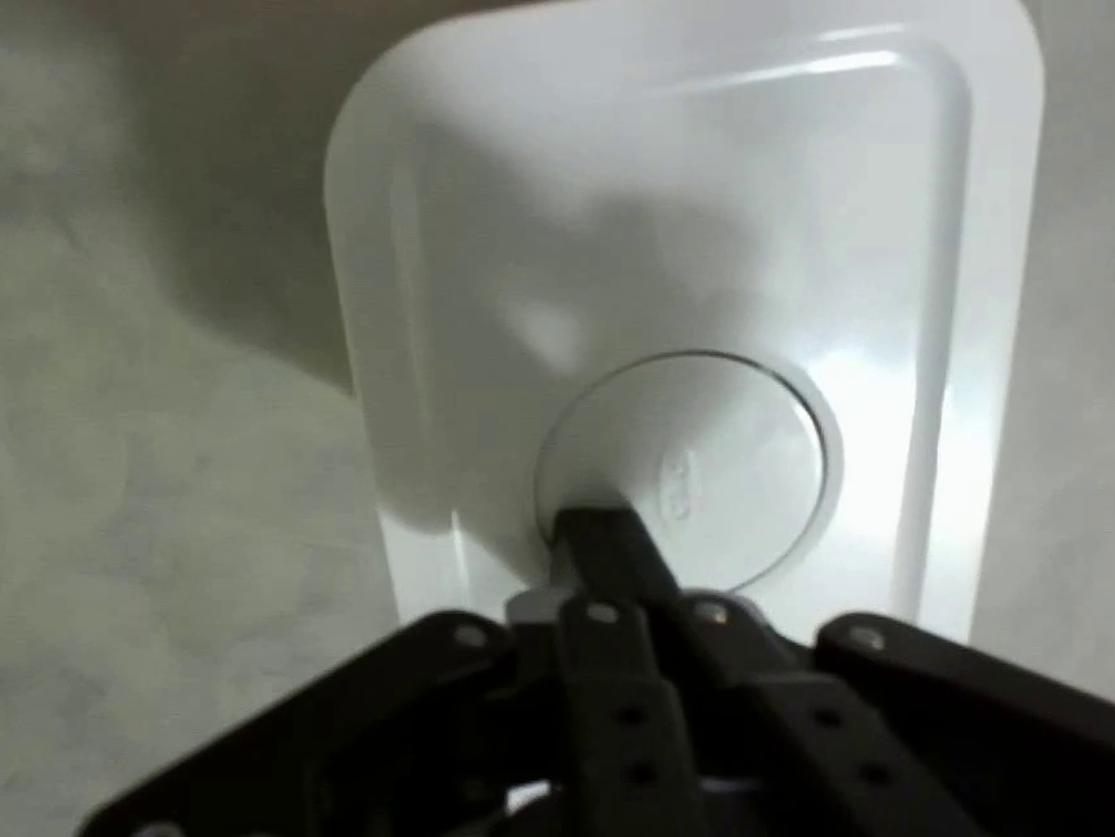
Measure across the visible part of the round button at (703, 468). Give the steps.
Actual size ≈ 4.9 cm
Edge pixels: (571, 410), (815, 517)
Size in pixels = √((815 − 571)² + (517 − 410)²) = 266 px
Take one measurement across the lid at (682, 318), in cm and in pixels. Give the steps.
Actual size ≈ 10.9 cm
Edge pixels: (342, 315), (1017, 321)
Size in pixels = √((1017 − 342)² + (321 − 315)²) = 675 px
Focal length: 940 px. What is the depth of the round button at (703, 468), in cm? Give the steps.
Distance = focal length × actual size ÷ size in pixels = 940 × 4.9 ÷ 266 = 17.3 cm
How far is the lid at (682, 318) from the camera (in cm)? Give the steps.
Distance = focal length × actual size ÷ size in pixels = 940 × 10.9 ÷ 675 = 15.2 cm
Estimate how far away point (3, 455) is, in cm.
34.3
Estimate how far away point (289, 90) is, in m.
0.286
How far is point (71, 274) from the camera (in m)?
0.311
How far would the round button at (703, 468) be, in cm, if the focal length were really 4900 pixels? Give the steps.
Distance = focal length × actual size ÷ size in pixels = 4900 × 4.9 ÷ 266 = 90.3 cm
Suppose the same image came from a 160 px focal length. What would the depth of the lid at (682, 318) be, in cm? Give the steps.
Distance = focal length × actual size ÷ size in pixels = 160 × 10.9 ÷ 675 = 2.6 cm
